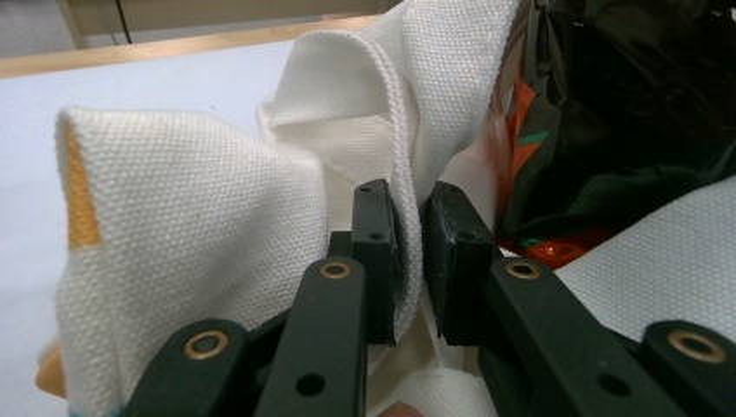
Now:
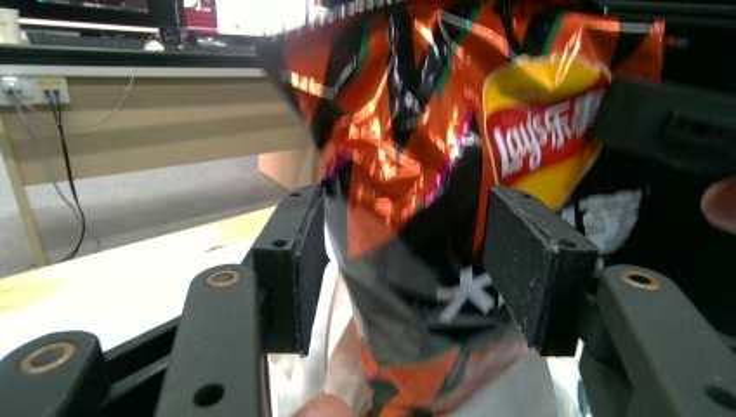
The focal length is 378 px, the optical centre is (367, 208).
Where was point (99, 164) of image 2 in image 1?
[154, 15]
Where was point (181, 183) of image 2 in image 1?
hidden
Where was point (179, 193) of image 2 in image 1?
hidden
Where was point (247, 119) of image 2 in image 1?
out of view
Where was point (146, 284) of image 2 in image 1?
[171, 70]
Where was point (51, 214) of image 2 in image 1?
hidden
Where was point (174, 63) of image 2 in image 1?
out of view
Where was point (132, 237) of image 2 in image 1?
hidden
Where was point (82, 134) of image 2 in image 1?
out of view
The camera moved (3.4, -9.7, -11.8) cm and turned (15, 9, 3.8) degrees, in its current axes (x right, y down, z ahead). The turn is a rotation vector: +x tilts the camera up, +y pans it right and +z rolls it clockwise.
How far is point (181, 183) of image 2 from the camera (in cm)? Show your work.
Same point in image 1: hidden, so can't triangulate
Depth ~ 214.6 cm
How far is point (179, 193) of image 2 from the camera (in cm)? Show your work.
Same point in image 1: hidden, so can't triangulate
Depth ~ 203.6 cm
